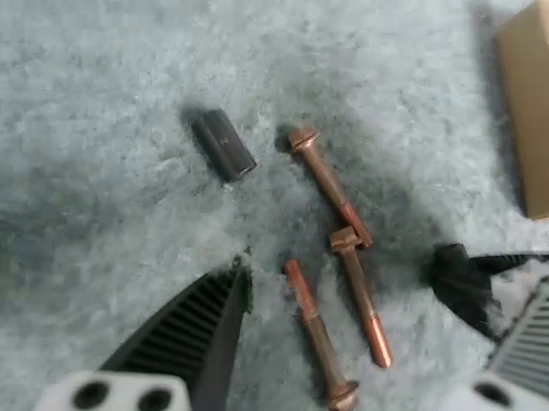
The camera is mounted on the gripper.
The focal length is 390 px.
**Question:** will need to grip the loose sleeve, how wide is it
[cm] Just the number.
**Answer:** 1.7

